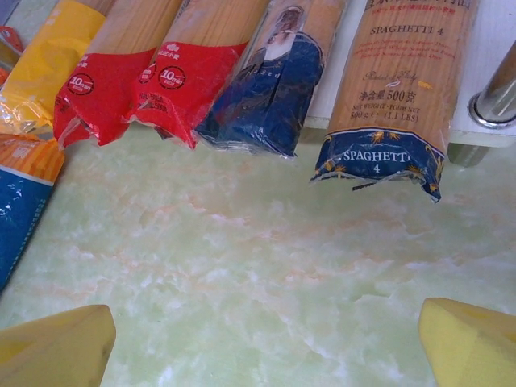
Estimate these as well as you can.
Gripper vs the spaghetti packet located at 398,93 in the camera picture: move up or move down to point straight at it?
up
lateral delta fingertips to the red pack located at 174,93
(Unit: mm)
left 67
gap between jaw tips and the yellow pack located at 47,62, in mm? Digits only.
340
